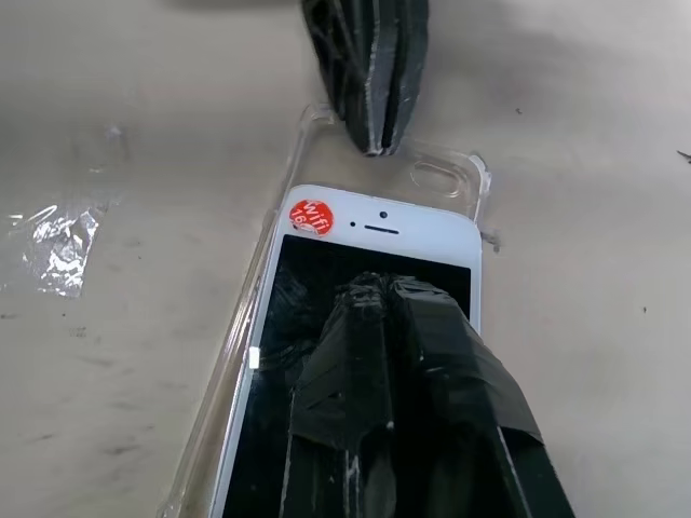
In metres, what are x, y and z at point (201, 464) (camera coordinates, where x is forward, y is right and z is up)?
(0.095, -0.031, -0.047)

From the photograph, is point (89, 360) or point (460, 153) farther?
point (460, 153)

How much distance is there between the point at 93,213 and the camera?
4.38 inches

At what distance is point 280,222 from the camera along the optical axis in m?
0.11

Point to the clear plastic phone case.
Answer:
(438, 172)

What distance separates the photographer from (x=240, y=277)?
4.38 inches

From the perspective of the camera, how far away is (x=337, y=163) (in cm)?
12.5

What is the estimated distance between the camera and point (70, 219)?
0.360 feet

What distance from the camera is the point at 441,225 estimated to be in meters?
0.12

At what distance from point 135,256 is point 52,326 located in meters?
0.03

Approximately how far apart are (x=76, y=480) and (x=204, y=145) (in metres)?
0.09

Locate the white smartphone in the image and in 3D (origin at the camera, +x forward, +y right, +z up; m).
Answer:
(380, 230), at (0.113, 0.011, 0.007)

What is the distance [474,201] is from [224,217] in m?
0.07

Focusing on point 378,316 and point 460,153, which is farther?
point 460,153

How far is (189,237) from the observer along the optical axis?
0.371ft

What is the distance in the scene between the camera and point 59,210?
110mm

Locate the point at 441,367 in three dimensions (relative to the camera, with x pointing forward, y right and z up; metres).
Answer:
(0.061, 0.015, -0.016)

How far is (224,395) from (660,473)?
11.1 cm
